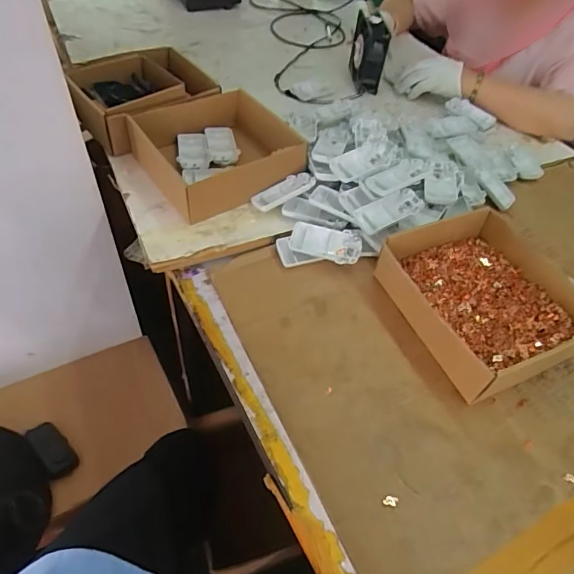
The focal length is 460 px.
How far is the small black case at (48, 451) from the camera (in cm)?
82.9
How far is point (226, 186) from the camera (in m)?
0.65
